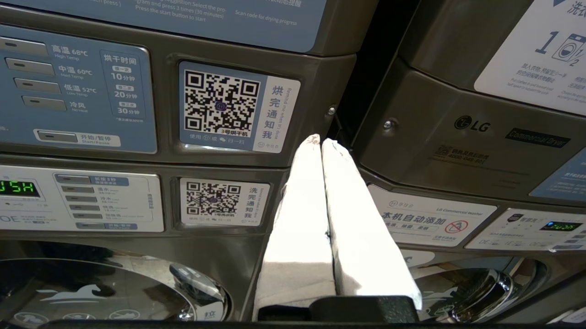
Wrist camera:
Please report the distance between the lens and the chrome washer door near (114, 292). 52.5 cm.
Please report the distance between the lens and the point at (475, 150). 33.1 cm.
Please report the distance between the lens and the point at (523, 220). 44.3 cm.
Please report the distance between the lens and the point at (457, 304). 75.4 cm.
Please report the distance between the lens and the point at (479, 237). 46.8 cm.
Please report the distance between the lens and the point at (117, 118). 25.4 cm.
